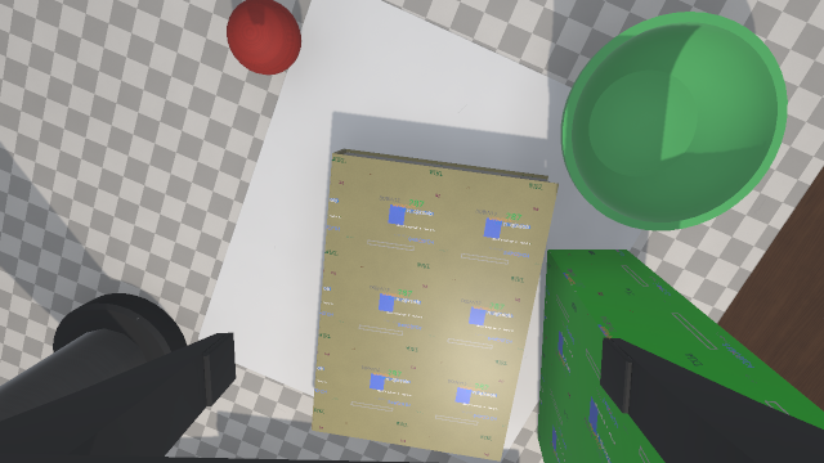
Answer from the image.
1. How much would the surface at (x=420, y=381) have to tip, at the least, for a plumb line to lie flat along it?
90°.
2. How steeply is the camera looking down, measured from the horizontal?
74°.
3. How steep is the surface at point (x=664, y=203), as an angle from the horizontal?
63°.
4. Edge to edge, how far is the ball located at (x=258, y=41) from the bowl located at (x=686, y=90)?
148 millimeters.
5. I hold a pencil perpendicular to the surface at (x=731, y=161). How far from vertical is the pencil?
66°.
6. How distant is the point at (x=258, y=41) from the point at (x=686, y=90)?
237 millimeters.
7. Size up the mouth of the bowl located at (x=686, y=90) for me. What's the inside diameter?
98 millimeters.
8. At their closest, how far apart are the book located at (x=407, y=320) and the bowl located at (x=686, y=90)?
7 millimeters.
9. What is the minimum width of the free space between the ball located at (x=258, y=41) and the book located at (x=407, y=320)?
53 millimeters.
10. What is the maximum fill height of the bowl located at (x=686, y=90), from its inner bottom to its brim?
38 millimeters.
